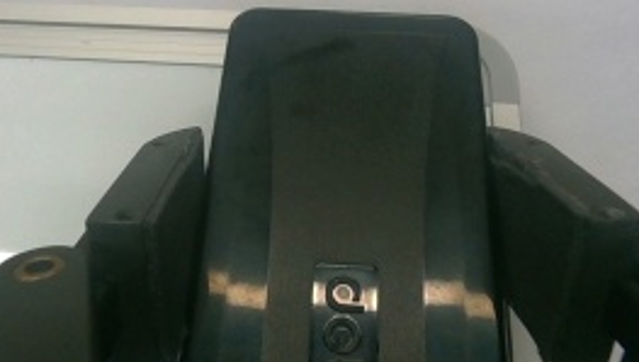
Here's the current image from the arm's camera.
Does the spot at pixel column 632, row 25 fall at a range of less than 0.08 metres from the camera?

nope

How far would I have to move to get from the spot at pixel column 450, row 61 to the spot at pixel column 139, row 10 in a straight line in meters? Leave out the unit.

0.093

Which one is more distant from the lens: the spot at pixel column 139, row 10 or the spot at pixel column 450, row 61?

spot at pixel column 139, row 10

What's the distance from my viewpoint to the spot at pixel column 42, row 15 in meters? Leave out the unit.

0.143

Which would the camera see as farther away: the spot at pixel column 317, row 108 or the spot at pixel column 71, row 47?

spot at pixel column 71, row 47

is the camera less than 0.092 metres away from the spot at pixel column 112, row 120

nope

